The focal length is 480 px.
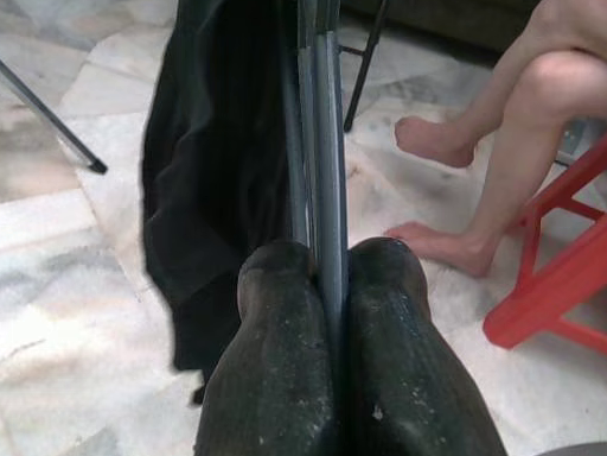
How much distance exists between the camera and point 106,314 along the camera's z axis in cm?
84.7

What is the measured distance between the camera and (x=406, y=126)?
1049 millimetres

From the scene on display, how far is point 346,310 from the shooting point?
7.6cm

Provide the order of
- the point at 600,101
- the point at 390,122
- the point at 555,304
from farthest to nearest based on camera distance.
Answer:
the point at 390,122, the point at 555,304, the point at 600,101

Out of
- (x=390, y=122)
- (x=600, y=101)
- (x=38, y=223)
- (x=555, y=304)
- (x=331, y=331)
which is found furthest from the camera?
(x=390, y=122)

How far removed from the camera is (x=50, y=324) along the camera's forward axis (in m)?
0.82

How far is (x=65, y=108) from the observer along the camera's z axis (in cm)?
113.5

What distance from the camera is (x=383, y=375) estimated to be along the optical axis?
0.06 metres

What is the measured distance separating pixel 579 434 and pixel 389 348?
1002 mm

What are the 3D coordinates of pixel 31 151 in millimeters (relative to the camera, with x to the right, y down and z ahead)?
(-605, -170, 1043)

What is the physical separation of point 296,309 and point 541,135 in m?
0.80

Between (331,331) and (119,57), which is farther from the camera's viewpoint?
(119,57)

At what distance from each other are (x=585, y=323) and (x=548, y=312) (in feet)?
0.83

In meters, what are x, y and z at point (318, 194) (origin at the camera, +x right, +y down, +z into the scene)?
(0.003, -0.006, 0.081)

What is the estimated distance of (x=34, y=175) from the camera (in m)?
1.01

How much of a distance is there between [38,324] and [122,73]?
2.338 feet

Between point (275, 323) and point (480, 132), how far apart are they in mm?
929

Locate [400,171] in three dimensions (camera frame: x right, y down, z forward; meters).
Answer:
(0.234, -0.134, 1.166)

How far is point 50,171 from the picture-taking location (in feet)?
3.34

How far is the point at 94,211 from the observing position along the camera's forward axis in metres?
0.97

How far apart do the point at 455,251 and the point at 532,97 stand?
0.35 metres

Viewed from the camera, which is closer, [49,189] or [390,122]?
[49,189]

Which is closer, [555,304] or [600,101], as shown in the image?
[600,101]
